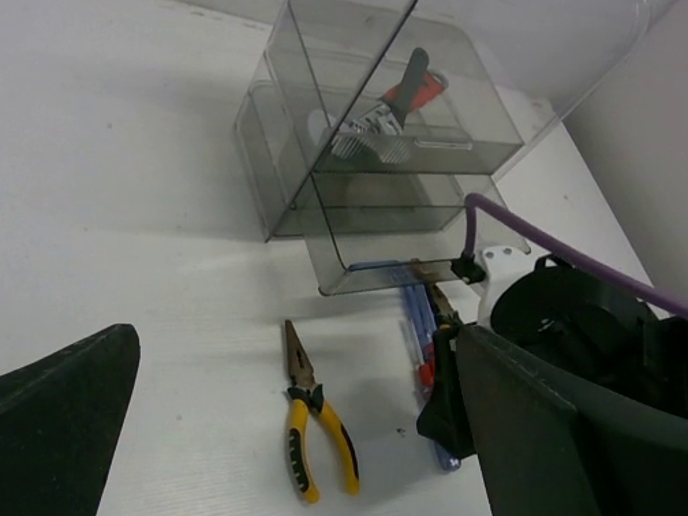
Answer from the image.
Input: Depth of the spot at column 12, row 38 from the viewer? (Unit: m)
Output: 0.535 m
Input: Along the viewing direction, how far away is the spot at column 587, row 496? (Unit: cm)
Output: 7.9 cm
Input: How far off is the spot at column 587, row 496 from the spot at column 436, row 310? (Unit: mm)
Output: 514 mm
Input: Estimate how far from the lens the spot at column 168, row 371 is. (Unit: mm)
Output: 425 mm
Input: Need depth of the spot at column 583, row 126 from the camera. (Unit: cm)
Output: 99.9 cm
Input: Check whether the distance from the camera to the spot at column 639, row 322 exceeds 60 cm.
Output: no
